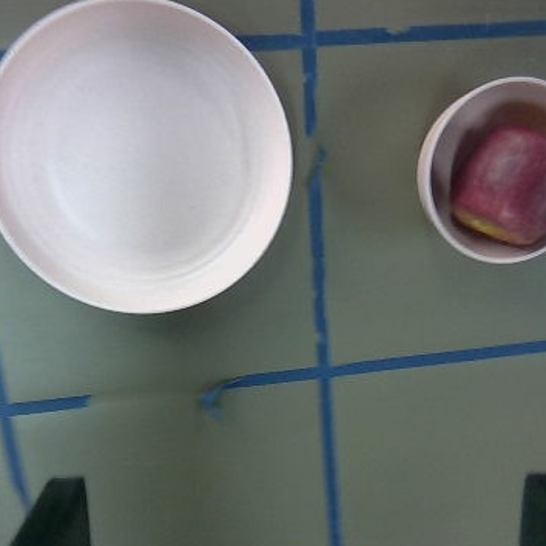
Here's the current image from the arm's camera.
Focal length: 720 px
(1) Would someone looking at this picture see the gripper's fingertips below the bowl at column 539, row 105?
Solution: Yes.
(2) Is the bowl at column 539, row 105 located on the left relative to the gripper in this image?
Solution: No
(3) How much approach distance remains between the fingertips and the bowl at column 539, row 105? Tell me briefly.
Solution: About 36.4 centimeters, forward only.
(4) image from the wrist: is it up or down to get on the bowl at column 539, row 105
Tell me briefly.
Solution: In the picture, up.
